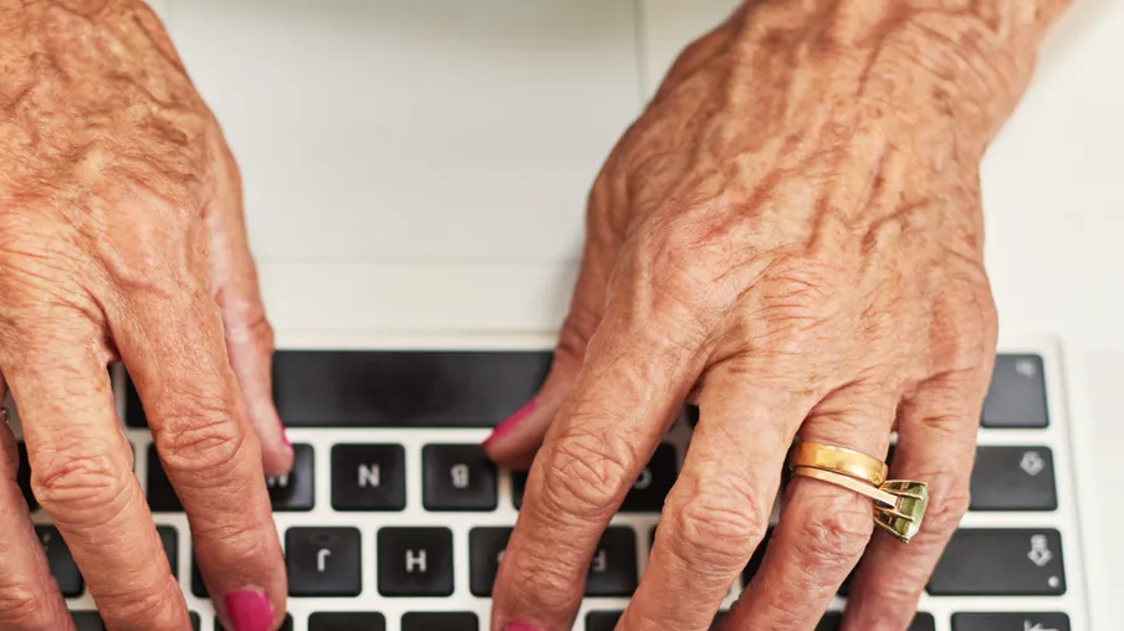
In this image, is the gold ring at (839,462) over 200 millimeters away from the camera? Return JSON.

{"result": true}

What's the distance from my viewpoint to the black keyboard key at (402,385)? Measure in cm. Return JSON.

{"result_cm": 33.1}

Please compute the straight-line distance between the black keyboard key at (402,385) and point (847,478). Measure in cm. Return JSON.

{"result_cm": 9.3}

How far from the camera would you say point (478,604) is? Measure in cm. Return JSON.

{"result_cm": 32.5}

